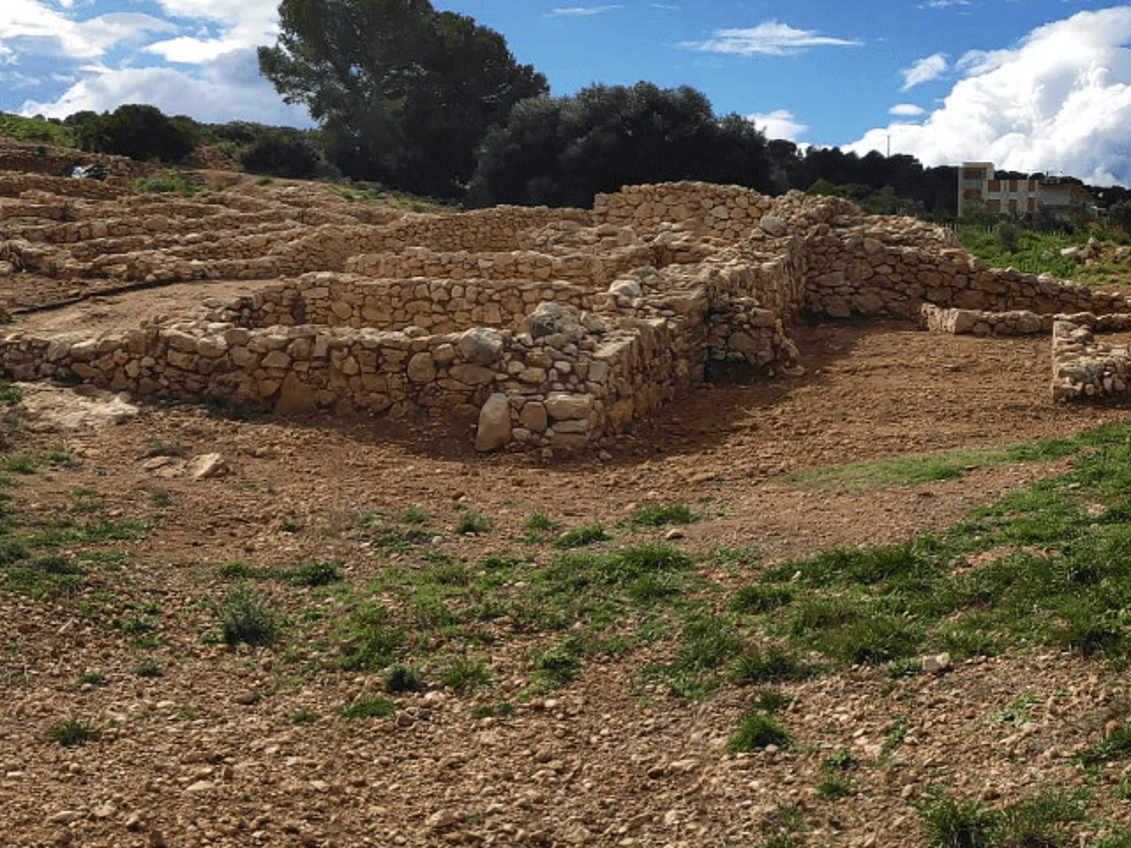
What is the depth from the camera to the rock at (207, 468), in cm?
937.5
